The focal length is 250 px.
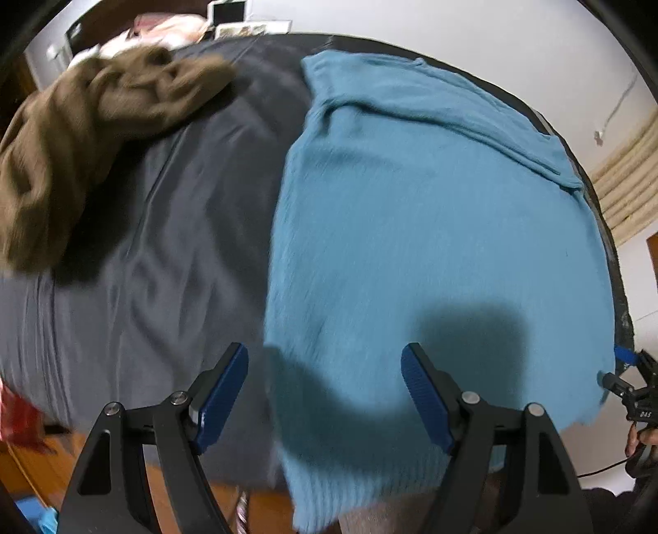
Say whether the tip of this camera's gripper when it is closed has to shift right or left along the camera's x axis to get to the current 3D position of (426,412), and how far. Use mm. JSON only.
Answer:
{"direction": "right", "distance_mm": 38}

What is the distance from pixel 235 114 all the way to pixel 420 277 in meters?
0.241

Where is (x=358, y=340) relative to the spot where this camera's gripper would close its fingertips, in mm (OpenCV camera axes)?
(20, 0, 15)

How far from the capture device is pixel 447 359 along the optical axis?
147 mm

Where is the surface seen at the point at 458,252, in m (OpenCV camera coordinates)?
(0.103, -0.022, 0.174)

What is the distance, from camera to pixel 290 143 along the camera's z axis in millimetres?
204

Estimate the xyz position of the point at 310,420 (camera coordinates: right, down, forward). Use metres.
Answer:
(-0.008, 0.078, 0.127)

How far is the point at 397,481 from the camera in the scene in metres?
0.116

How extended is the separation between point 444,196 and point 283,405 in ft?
0.655

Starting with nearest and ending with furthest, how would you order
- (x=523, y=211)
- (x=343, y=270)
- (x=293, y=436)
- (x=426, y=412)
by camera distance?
(x=426, y=412)
(x=293, y=436)
(x=343, y=270)
(x=523, y=211)

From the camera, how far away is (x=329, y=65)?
9.09 inches

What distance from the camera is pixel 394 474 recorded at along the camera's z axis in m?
0.118

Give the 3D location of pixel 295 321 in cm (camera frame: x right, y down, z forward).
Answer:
(-1.6, 2.3, 14.3)

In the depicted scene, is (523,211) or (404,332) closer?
(404,332)

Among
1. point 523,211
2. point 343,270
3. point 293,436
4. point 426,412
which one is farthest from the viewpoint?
point 523,211

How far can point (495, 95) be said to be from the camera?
34.3 cm

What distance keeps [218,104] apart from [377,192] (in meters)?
0.214

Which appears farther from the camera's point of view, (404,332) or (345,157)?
(345,157)

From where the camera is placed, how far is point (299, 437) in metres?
0.123

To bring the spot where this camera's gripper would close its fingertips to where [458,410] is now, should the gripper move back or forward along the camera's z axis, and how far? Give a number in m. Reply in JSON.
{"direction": "back", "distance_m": 0.064}

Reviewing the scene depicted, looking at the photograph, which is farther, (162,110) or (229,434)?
(162,110)

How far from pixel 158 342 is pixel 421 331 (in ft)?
0.567

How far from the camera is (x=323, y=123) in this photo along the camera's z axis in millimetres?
193

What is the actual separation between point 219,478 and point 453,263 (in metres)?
0.221

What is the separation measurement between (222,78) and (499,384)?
1.322 ft

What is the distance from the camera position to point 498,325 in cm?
15.8

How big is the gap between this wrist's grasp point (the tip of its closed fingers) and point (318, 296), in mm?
32
